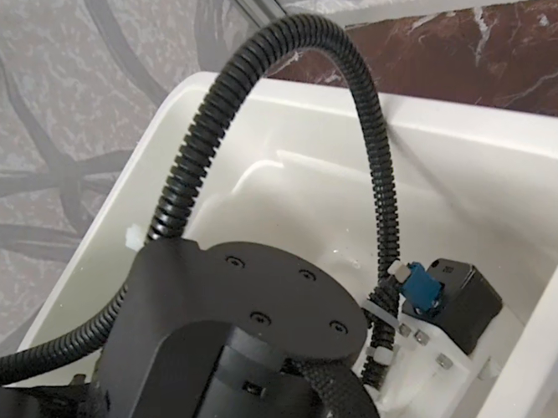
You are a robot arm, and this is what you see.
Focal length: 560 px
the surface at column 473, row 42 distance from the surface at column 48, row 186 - 46 cm.
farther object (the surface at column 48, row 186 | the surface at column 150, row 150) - The surface at column 48, row 186.
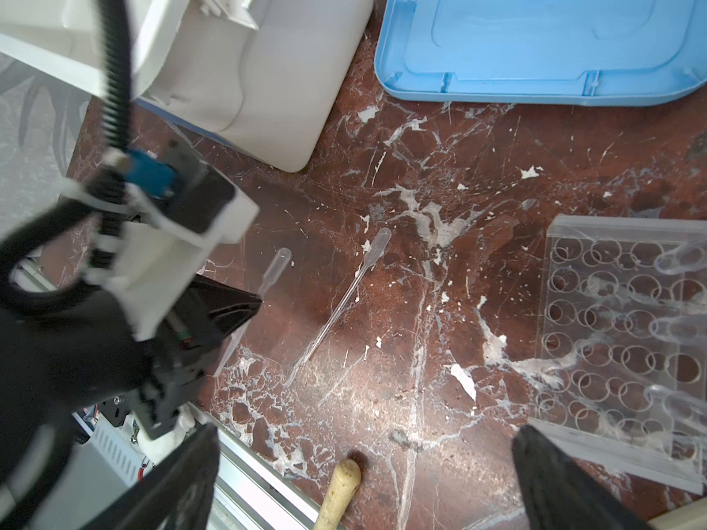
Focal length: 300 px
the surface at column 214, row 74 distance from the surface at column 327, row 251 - 16 cm.
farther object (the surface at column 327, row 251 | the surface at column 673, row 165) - The surface at column 327, row 251.
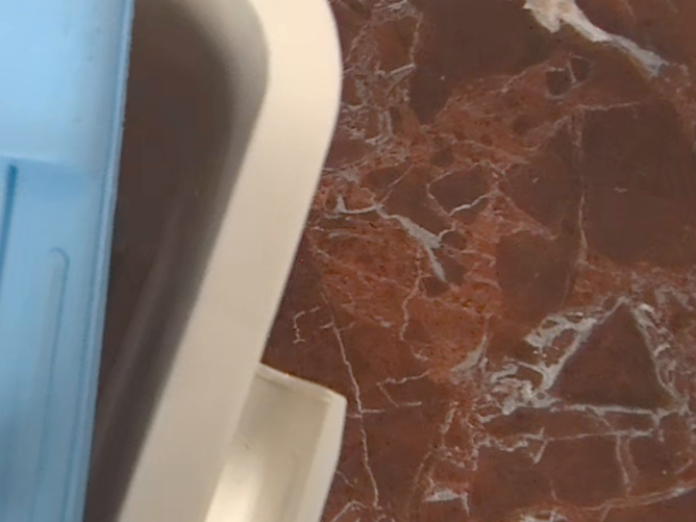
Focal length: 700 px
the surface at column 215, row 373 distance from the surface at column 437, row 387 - 21 cm.
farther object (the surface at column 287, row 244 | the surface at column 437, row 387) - The surface at column 437, row 387.
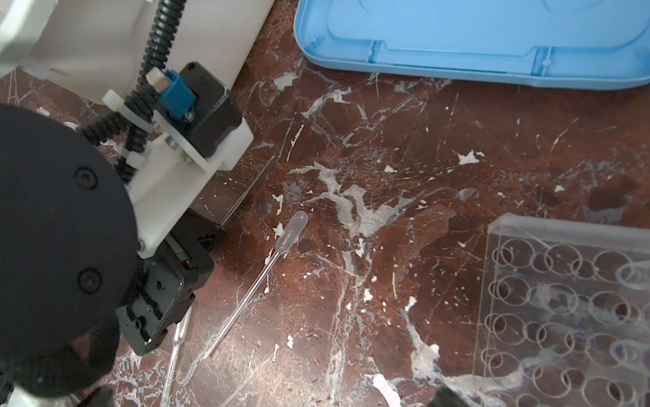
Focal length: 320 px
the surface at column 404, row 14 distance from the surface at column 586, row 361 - 24 cm.
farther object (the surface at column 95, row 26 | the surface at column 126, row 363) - The surface at column 126, row 363.
